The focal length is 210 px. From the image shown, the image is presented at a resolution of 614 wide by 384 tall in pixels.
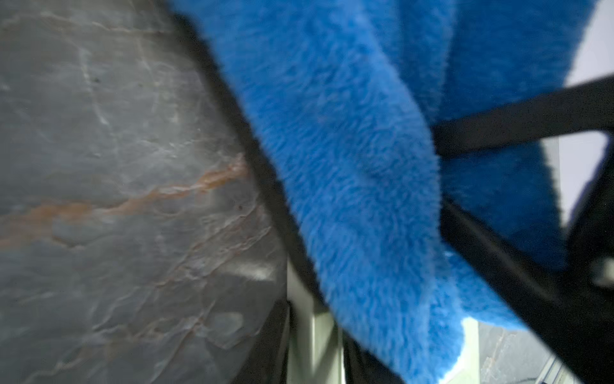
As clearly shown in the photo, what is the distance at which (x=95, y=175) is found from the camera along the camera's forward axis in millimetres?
62

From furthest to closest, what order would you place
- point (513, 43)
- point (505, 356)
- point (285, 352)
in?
point (505, 356)
point (285, 352)
point (513, 43)

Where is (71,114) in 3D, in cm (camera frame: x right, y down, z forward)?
(-6.5, -2.0, 5.9)

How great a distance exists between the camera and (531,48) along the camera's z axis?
5.4cm

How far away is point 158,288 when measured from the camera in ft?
0.232

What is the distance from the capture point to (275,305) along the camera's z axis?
0.279 feet

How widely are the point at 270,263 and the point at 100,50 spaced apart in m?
0.085

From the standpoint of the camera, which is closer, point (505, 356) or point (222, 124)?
point (222, 124)

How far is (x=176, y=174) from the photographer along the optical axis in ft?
0.238

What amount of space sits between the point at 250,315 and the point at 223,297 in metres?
0.014

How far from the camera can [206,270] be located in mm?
78

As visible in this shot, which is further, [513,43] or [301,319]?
[301,319]

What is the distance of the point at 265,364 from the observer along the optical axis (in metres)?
0.060

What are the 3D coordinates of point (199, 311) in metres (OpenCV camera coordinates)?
(-0.038, 0.041, 0.077)

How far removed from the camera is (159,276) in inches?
2.79

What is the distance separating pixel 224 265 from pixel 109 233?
3.6cm
